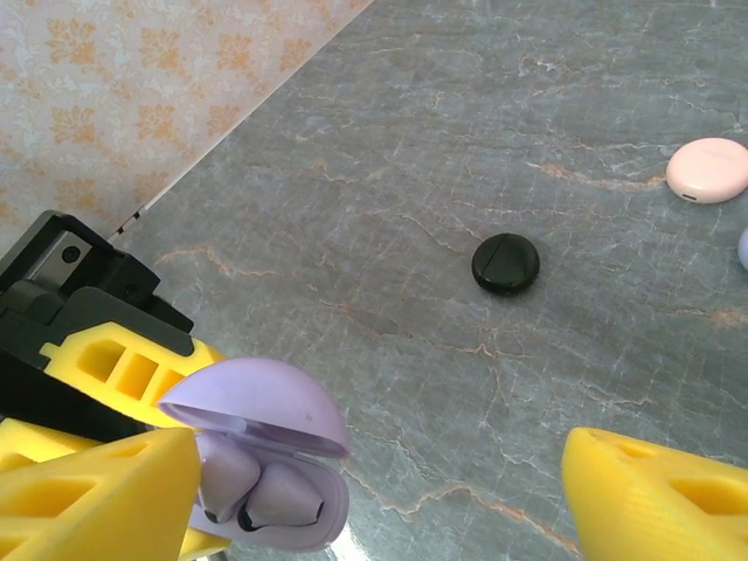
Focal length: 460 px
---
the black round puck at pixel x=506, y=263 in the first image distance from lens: 333 millimetres
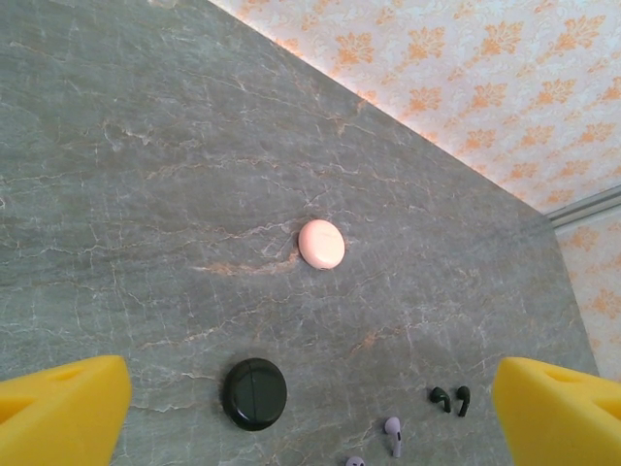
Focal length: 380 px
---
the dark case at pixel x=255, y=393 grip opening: 48 millimetres
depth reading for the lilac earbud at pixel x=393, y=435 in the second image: 341 millimetres
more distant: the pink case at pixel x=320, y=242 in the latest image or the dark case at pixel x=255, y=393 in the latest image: the pink case
